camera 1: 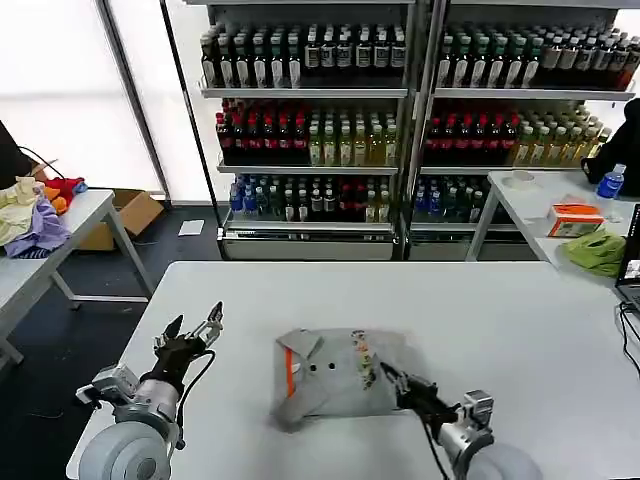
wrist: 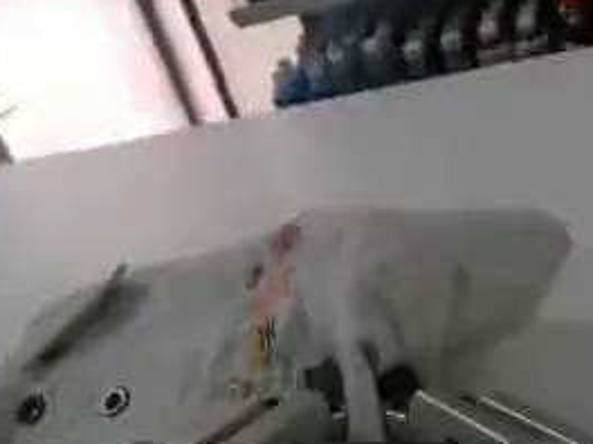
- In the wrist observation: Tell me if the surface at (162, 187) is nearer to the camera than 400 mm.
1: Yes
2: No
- 2: No
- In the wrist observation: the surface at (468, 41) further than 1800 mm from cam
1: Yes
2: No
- 2: No
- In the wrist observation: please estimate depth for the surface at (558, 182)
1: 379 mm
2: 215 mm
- 1: 379 mm
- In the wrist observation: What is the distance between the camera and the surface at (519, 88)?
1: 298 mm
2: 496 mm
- 2: 496 mm
